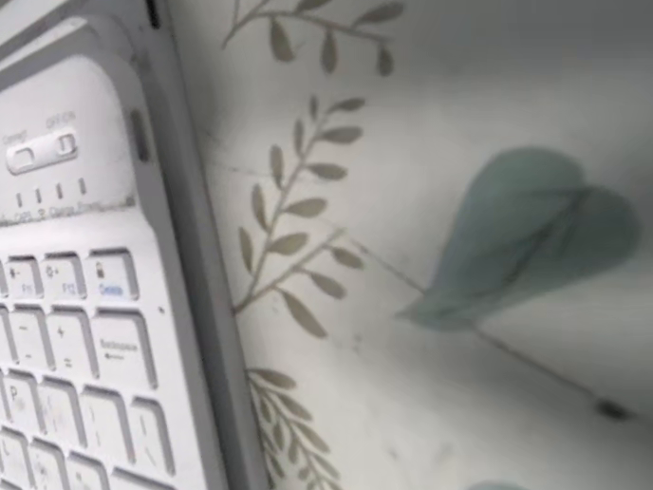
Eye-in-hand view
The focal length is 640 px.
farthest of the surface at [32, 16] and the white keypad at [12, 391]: The white keypad at [12, 391].
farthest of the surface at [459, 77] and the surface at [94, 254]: The surface at [94, 254].
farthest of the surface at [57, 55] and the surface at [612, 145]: The surface at [57, 55].
